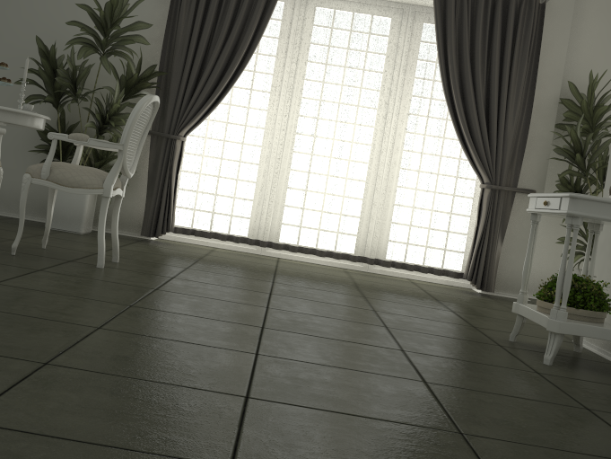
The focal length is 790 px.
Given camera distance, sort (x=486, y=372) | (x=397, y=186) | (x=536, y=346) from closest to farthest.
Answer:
(x=486, y=372), (x=536, y=346), (x=397, y=186)

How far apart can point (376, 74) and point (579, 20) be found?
1997mm

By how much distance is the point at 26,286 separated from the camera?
11.5ft

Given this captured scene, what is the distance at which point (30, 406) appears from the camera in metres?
1.86

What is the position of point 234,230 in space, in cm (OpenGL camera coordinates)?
(-63, -1, -707)

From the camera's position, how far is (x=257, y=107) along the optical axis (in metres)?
7.01

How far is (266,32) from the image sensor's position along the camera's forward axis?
699cm

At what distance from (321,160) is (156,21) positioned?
1.94 metres

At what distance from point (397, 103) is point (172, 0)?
2168 mm

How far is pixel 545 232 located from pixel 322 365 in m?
5.06

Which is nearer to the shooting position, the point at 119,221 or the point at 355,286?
the point at 355,286

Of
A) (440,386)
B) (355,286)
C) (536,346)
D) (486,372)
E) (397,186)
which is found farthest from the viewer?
(397,186)

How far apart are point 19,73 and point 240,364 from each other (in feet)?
17.3

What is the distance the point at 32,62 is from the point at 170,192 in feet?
5.85

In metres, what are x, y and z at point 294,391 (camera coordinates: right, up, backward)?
(-0.03, -0.49, -2.44)

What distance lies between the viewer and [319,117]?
6972 mm

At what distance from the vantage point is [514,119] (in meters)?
6.85

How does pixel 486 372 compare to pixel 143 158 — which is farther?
pixel 143 158

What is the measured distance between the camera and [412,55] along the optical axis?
7.04 meters

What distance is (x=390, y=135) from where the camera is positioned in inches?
276

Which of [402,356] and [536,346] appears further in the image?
[536,346]

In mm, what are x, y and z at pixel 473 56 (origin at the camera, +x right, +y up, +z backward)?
(1454, 1504, -6909)

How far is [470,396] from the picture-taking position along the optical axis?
2.79 meters
